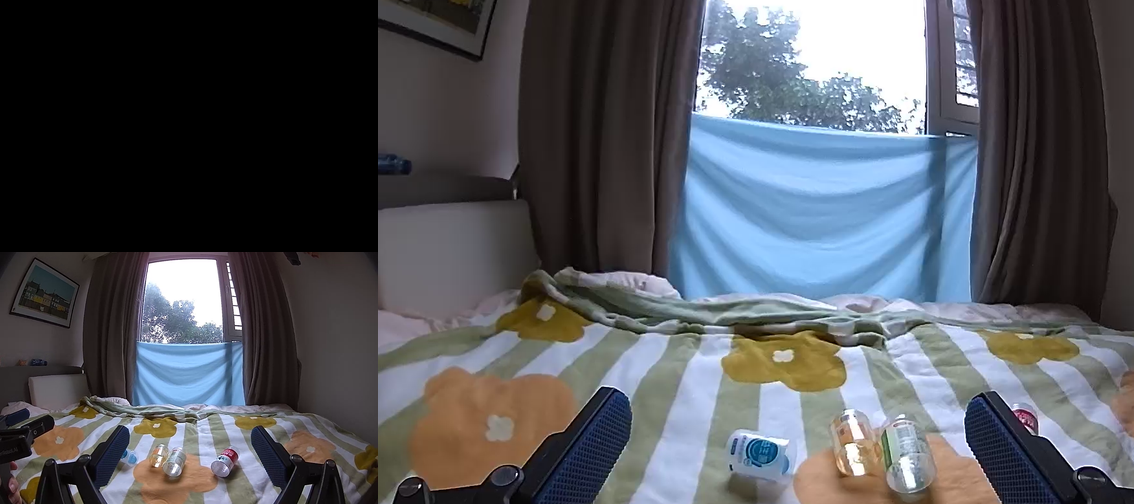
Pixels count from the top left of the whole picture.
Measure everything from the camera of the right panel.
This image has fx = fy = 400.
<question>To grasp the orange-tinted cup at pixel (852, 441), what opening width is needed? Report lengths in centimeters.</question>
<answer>Roughly 5.2 cm.</answer>
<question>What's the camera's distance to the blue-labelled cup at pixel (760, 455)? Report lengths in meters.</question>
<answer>Roughly 0.437 m.</answer>
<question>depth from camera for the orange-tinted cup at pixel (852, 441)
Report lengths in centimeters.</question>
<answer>Roughly 48.7 cm.</answer>
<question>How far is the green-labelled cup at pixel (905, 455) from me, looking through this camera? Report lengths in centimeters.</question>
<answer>Roughly 44.0 cm.</answer>
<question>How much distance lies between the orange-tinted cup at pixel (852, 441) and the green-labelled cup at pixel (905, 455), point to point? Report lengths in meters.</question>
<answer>Roughly 0.076 m.</answer>
